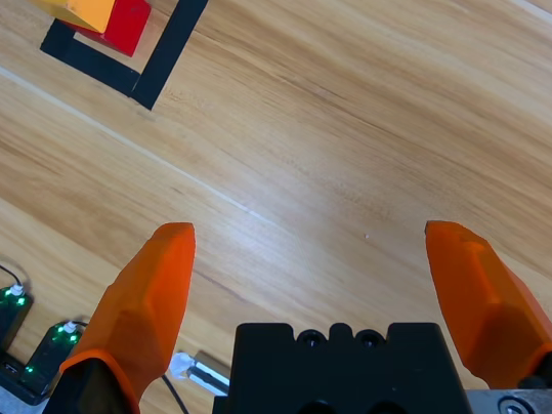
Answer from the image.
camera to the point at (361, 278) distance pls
approx. 11.4 in
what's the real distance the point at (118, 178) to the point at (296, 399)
approx. 11.1 in
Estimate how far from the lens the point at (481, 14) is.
approx. 10.6 in
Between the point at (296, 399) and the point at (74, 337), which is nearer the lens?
the point at (296, 399)
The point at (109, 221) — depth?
approx. 12.5 in
